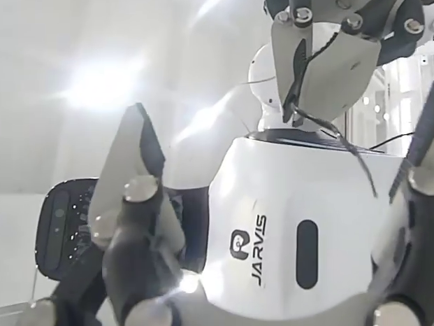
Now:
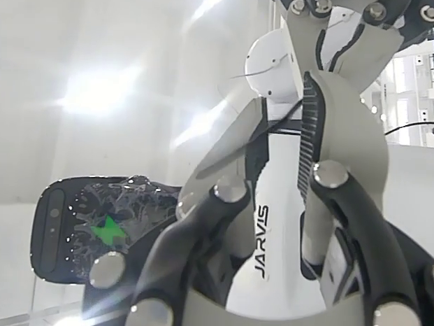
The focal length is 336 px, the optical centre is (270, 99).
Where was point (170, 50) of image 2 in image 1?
[174, 45]
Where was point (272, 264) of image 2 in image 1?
[269, 272]
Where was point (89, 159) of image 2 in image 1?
[92, 152]
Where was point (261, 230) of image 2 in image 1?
[259, 239]
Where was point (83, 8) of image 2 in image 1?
[89, 1]
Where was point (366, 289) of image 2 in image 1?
on the gripper
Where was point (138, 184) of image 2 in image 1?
hidden
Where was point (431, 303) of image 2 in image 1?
on the gripper
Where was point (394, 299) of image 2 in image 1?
on the gripper
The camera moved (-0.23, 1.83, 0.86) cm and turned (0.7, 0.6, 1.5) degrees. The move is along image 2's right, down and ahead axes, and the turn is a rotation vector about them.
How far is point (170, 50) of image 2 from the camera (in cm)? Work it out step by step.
In image 1: (174, 45)
Lens distortion: small
With the camera's turn undone = (174, 45) rotated by (-0.7, -0.6, -1.5) degrees = (169, 52)
Shift in y = 52 - 50 = 2 px, too small to triangulate
Depth by eye: about 455.8 cm
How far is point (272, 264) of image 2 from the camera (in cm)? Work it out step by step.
In image 1: (269, 272)
Lens distortion: small
With the camera's turn undone = (269, 272) rotated by (-0.7, -0.6, -1.5) degrees = (270, 277)
Shift in y = 277 - 264 = 13 px
Pixels from centre = 277 - 99 = 178 px
Depth = (focal length * move down - pixels from centre * move ahead) / shift = (336 * 1.83 - 178 * 0.86) / 13 = (614.88 - 153.08) / 13 = 461.8 / 13 = 35.5 cm
